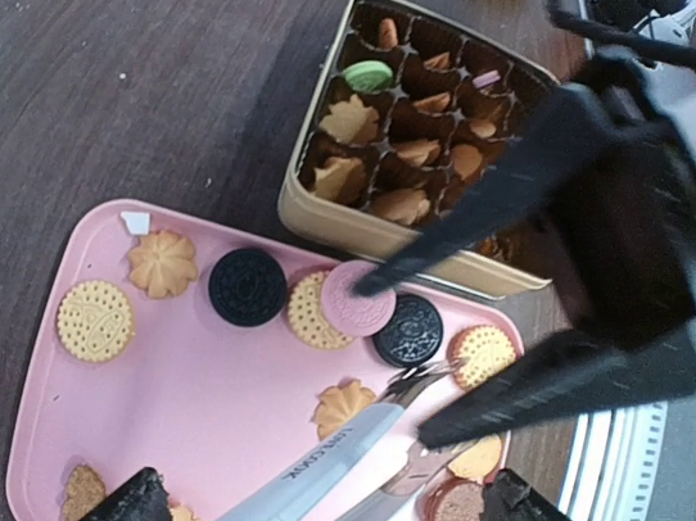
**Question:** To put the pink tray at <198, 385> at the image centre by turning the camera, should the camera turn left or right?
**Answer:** left

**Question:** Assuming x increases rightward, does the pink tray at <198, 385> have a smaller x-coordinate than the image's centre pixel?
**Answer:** yes

